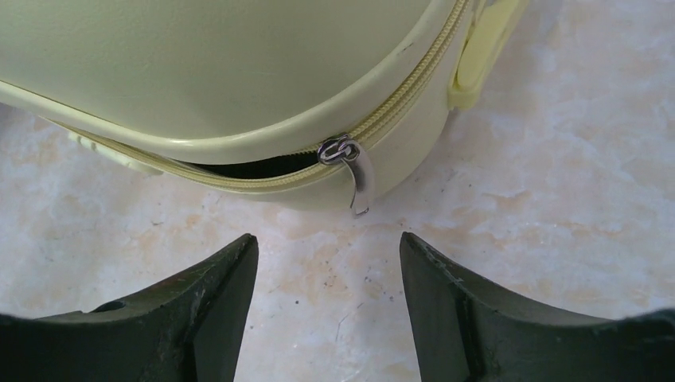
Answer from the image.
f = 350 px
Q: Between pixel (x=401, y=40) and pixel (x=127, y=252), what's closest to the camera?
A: Between pixel (x=401, y=40) and pixel (x=127, y=252), the one more in the foreground is pixel (x=401, y=40).
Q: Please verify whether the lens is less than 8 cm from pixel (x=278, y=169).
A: Nope
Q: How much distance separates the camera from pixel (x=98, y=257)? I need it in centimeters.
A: The camera is separated from pixel (x=98, y=257) by 31.1 cm.
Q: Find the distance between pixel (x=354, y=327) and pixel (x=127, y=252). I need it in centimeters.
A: Measured in 3D, the distance from pixel (x=354, y=327) to pixel (x=127, y=252) is 21.4 cm.
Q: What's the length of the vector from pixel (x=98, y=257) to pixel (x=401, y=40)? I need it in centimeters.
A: Pixel (x=401, y=40) lies at a distance from pixel (x=98, y=257) of about 32.8 cm.
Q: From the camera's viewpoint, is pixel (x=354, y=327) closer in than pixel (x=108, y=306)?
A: Nope
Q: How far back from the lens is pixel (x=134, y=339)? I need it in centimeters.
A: Seen from the camera, pixel (x=134, y=339) lies at a depth of 5.7 cm.
